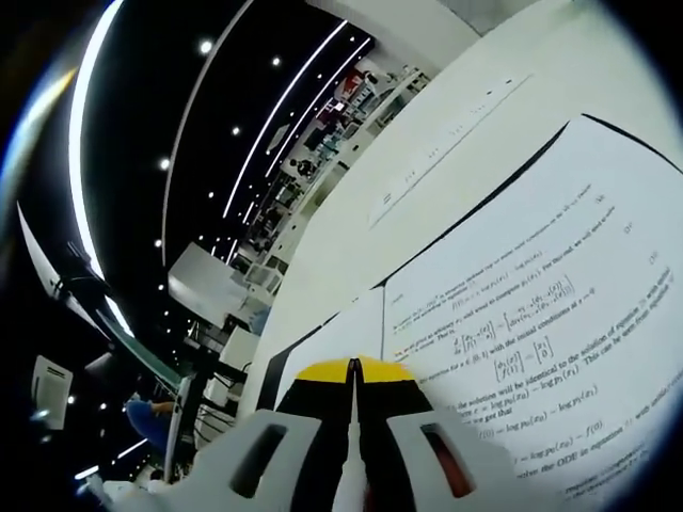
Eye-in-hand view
Q: what is distance between the surface at x=520, y=214 and the printed page near x=534, y=308
I need it in centimeters. Just the number.
A: 5.5
Q: Say the depth of the printed page near x=534, y=308. I need it in centimeters. Just the number.
A: 6.8
Q: Depth to the surface at x=332, y=214, please. I need it in centimeters. Just the number.
A: 61.7
Q: Work out how far the surface at x=520, y=214 is from the camera's viewpoint. I need it in centimeters. Just the number.
A: 9.5
Q: Say the depth of the surface at x=425, y=265. I need it in centimeters. Just the number.
A: 15.0
